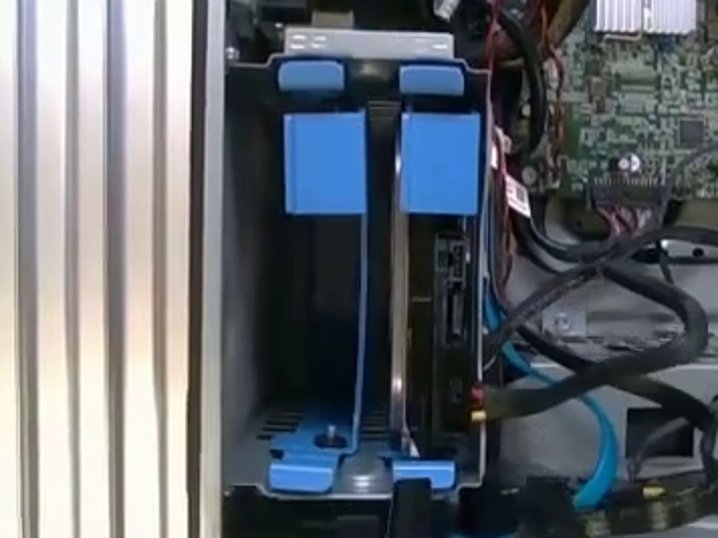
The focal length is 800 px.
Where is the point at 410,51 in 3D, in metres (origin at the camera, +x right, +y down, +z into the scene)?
(0.014, -0.057, 0.207)

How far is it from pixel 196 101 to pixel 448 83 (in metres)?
0.063

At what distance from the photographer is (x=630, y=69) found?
1.110 feet

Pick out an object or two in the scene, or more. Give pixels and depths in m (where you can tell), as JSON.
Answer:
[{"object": "disk", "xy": [434, 311], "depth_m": 0.213}, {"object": "blue wire", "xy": [608, 446]}]

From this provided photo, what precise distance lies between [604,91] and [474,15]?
0.086m

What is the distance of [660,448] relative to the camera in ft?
0.857

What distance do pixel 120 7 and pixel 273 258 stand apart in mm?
150

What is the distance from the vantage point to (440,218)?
212mm

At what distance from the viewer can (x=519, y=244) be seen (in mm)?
344

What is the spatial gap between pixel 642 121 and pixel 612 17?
0.047 m

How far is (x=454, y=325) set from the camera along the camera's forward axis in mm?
213

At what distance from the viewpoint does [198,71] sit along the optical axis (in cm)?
19.8

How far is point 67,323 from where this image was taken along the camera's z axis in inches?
14.48

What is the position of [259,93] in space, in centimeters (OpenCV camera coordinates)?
(-2.7, -4.8, 22.2)

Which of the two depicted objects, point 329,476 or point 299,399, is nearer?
point 329,476

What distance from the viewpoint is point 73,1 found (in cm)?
36.9

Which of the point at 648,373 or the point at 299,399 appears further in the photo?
the point at 299,399

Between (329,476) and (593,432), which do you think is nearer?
(329,476)
